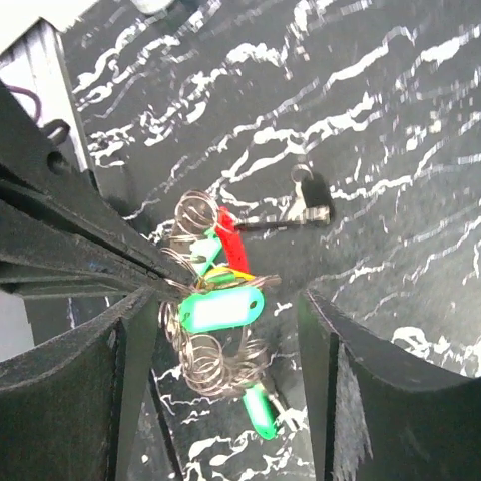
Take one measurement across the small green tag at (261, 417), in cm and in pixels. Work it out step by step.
True span ≈ 4.0 cm
Opposite edges: (251, 386), (268, 439)
Span in pixels = √((268 - 251)² + (439 - 386)²) = 56 px
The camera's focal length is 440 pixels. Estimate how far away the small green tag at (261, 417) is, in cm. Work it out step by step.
Depth = focal length × true span / span in pixels = 440 × 4.0 / 56 = 31.4 cm
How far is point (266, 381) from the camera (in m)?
0.331
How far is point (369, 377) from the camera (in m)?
0.069
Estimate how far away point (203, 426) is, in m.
0.347
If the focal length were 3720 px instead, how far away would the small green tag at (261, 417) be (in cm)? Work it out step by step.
Depth = focal length × true span / span in pixels = 3720 × 4.0 / 56 = 265.7 cm
